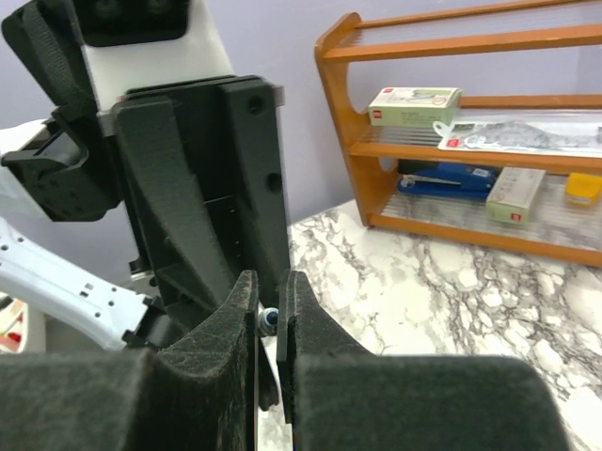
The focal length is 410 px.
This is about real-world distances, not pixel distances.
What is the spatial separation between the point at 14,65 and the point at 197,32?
500mm

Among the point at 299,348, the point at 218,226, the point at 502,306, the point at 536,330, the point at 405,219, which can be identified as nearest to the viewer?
the point at 299,348

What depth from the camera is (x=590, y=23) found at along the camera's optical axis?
1.195 ft

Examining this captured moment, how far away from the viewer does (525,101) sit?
20.79 inches

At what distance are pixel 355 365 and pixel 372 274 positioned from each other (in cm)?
57.6

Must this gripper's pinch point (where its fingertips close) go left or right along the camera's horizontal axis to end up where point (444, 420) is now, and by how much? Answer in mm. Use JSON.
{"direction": "right", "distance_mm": 20}

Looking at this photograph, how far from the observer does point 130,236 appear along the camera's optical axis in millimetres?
731

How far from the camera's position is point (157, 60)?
159 mm

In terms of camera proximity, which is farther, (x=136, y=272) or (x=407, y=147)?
(x=407, y=147)

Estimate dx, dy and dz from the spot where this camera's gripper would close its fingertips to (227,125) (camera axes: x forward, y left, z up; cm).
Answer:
(1.6, 2.1, 6.0)

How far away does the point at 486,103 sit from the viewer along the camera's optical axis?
0.55 meters

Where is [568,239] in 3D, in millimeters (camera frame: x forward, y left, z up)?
(531, -348, -18)

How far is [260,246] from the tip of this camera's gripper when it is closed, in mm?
20

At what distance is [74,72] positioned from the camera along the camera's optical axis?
208mm

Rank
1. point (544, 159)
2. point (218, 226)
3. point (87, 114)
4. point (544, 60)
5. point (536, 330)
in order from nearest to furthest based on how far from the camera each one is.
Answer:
1. point (218, 226)
2. point (87, 114)
3. point (544, 159)
4. point (536, 330)
5. point (544, 60)

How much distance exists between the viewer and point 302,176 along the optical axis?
735 millimetres

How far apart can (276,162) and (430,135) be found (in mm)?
430

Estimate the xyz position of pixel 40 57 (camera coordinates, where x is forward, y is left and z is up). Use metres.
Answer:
(0.215, 0.140, 0.090)

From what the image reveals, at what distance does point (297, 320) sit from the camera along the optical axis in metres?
0.10

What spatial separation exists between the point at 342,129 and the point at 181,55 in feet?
1.32

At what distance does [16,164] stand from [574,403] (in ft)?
1.73

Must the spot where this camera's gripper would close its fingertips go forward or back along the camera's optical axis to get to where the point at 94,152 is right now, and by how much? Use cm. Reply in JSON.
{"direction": "forward", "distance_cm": 10.6}

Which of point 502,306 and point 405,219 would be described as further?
point 405,219

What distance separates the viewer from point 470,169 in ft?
2.03

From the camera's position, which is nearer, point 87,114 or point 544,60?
point 87,114

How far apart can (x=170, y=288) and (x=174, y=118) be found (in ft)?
0.26

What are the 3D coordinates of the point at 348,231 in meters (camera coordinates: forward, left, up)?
(0.680, -0.079, -0.010)
